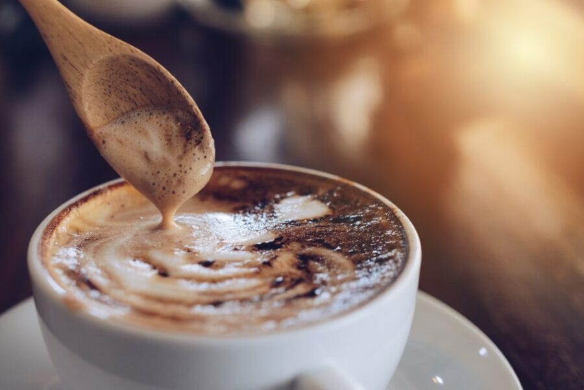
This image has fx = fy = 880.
The cup rim lies at roughly 202 mm from the camera.
Point (119, 268) lies at roughly 232 mm from the camera.
Point (166, 240) lies at roughly 249 mm from the camera.
Point (91, 239) lies at roughly 250 mm from the camera.
Point (94, 327) lies at roughly 207 mm from the camera.
Point (91, 239) and the cup rim @ (186, 337) sit about 62 mm from each other.
